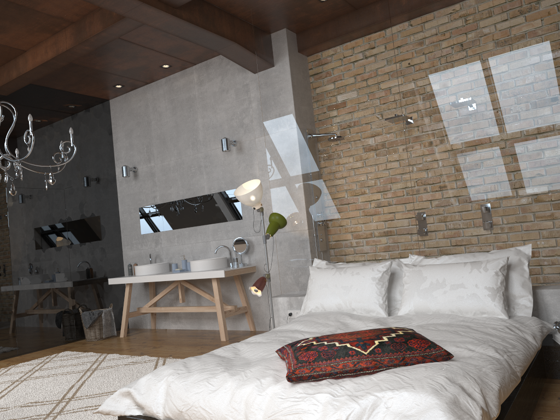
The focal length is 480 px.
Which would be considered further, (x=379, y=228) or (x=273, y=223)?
(x=273, y=223)

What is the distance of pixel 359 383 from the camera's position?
1.96m

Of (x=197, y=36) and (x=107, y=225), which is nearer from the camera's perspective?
(x=197, y=36)

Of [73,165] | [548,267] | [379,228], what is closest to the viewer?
[548,267]

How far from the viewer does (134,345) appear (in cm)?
555

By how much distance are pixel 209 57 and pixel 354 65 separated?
2409mm

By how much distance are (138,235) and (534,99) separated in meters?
5.24

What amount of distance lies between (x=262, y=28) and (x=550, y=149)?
286cm

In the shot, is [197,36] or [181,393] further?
[197,36]

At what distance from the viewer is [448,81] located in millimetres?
3794

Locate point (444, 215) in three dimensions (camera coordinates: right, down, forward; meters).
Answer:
(1.29, 0.05, 3.82)

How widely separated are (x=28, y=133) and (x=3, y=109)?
39 cm

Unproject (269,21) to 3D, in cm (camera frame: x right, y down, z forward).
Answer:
(-10, -185, 476)

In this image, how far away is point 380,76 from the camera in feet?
13.5

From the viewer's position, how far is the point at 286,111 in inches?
183

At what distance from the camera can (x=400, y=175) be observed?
13.2 ft

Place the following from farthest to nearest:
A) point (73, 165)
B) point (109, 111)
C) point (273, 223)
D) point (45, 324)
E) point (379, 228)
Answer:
1. point (109, 111)
2. point (73, 165)
3. point (45, 324)
4. point (273, 223)
5. point (379, 228)

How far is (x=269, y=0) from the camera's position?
4.75m

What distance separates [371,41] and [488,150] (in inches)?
54.1

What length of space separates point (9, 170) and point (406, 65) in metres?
4.76

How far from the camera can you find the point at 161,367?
2.61 metres

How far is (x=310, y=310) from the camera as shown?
3778 mm

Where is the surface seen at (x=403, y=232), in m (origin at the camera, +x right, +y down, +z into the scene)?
(1.02, 0.19, 4.00)
